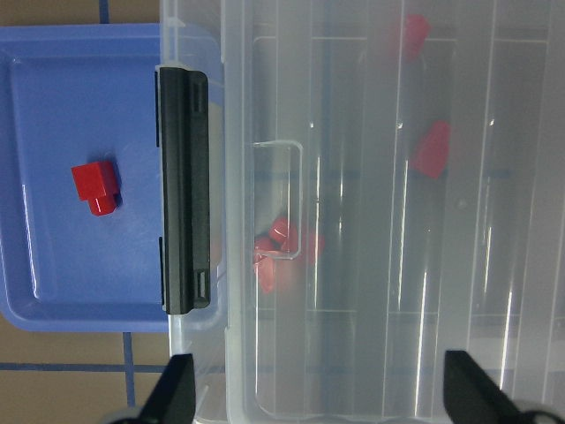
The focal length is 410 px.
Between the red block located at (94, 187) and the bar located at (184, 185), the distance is nineteen centimetres.
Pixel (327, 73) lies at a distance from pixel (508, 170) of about twenty-two centimetres.
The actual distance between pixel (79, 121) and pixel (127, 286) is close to nineteen centimetres.
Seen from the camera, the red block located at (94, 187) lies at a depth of forty-three centimetres.
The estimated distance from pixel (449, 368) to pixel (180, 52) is twenty-five centimetres.
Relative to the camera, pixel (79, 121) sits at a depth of forty-five centimetres.
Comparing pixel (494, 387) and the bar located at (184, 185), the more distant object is the bar located at (184, 185).
